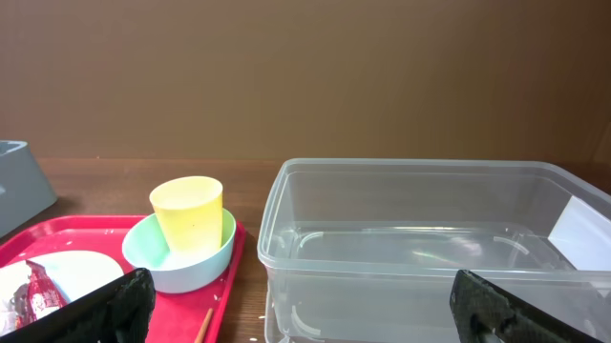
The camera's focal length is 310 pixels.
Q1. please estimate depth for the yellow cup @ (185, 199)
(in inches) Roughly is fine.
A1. The z-distance from the camera to the yellow cup @ (185, 199) is 13 in.

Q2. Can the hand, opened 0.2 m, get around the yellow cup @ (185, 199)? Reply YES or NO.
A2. YES

